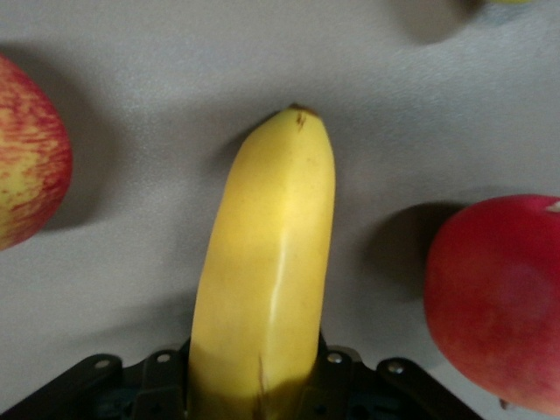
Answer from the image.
The point at column 160, row 123 closer than the banana near column 267, row 254? Reply YES or NO.
Answer: NO
Distance from the plain red fruit near column 498, row 297 to the banana near column 267, row 254? Round it.
Answer: 0.07 m
Next, the distance between the small red-and-yellow apple near column 23, row 154 and the point at column 324, row 191. Round it.
Answer: 0.09 m
Determine whether the plain red fruit near column 498, row 297 or the point at column 408, row 142 is closer to the camera.
Answer: the plain red fruit near column 498, row 297
Tell me the distance from the viewpoint to the small red-and-yellow apple near column 23, row 154. Round it.
Answer: 0.09 m
